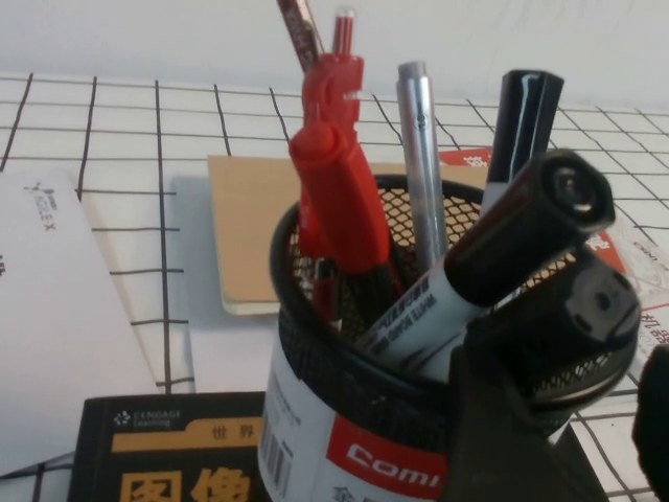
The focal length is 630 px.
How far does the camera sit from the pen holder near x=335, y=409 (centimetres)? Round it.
It's about 14 cm away.

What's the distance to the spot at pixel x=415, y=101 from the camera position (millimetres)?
It's 177 mm away.

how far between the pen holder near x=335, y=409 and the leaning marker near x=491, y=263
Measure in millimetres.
53 mm or so.

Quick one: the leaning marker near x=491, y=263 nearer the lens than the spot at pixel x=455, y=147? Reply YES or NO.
YES

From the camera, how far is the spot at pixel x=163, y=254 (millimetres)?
Looks like 358 mm.

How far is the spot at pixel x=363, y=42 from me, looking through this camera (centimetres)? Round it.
About 56 cm from the camera.

